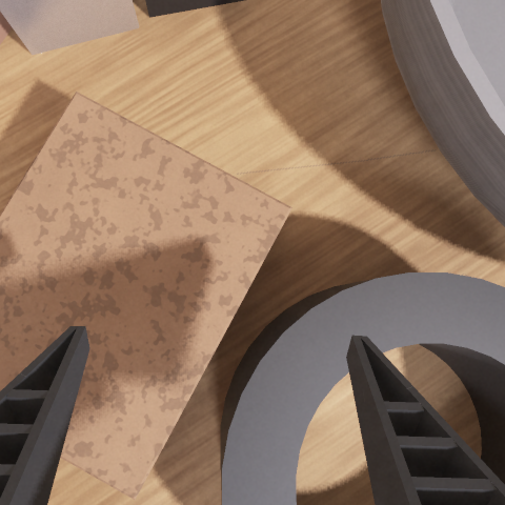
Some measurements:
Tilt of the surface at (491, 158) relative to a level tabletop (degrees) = 89 degrees
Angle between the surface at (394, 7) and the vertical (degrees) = 8 degrees
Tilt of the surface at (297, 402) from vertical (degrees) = 90 degrees
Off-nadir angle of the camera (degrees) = 8 degrees
